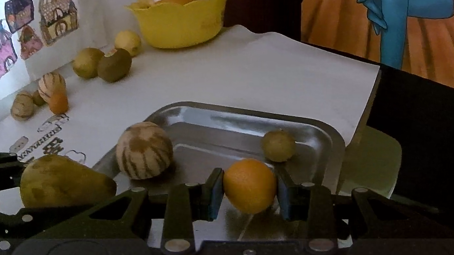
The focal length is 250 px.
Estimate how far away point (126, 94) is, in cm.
32.3
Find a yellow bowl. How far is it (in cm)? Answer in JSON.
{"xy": [167, 25], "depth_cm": 38.5}
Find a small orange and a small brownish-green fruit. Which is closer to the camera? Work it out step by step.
Small orange: pixel (249, 183), depth ≈ 12.7 cm
Small brownish-green fruit: pixel (279, 146), depth ≈ 19.0 cm
Comparison: 12.7 < 19.0
Closer to the camera: small orange
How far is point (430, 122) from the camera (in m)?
0.57
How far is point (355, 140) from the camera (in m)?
0.24
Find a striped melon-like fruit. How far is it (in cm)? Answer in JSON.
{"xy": [144, 149], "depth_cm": 18.1}
